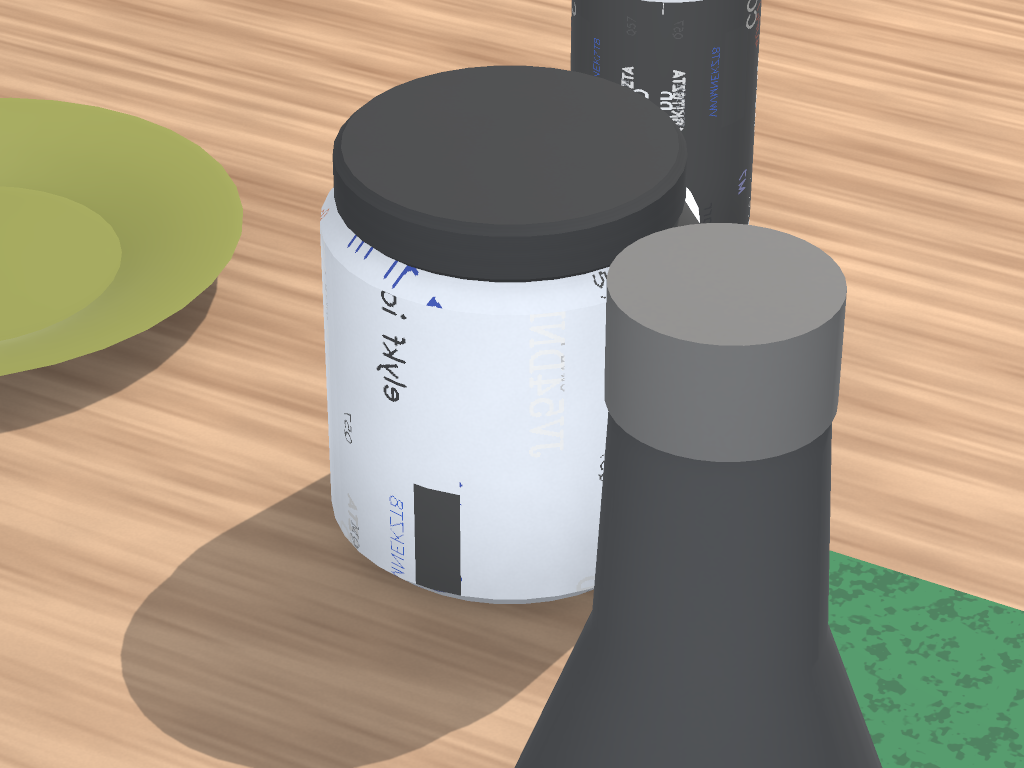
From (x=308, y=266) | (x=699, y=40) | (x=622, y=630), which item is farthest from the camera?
(x=308, y=266)

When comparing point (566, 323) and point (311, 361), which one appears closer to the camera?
point (566, 323)

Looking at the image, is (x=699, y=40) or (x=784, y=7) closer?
(x=699, y=40)

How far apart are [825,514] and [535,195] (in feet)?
0.896

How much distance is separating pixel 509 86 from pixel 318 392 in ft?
0.395

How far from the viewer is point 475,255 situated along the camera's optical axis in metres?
0.616

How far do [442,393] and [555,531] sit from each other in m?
0.046

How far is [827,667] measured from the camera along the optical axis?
37.3cm

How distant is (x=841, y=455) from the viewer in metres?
0.725

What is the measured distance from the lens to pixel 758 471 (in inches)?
13.64

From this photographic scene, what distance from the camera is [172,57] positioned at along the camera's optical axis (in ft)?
3.018

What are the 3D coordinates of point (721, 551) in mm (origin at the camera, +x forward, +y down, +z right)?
(352, 21, 27)

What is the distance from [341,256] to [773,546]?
29.9 cm

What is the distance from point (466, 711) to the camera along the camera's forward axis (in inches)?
25.09

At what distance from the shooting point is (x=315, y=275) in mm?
801

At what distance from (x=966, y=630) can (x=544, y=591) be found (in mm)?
110

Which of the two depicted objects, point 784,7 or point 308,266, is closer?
point 308,266

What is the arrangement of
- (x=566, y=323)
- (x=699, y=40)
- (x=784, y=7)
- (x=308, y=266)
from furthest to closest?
(x=784, y=7) > (x=308, y=266) > (x=699, y=40) > (x=566, y=323)

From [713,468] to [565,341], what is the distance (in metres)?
0.281

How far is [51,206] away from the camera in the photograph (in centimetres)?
82.7

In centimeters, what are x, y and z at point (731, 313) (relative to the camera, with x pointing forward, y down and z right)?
(34.1, -0.9, 2.7)

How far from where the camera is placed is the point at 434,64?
3.004 feet

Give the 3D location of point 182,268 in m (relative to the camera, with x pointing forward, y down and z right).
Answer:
(0.779, -0.032, -0.092)
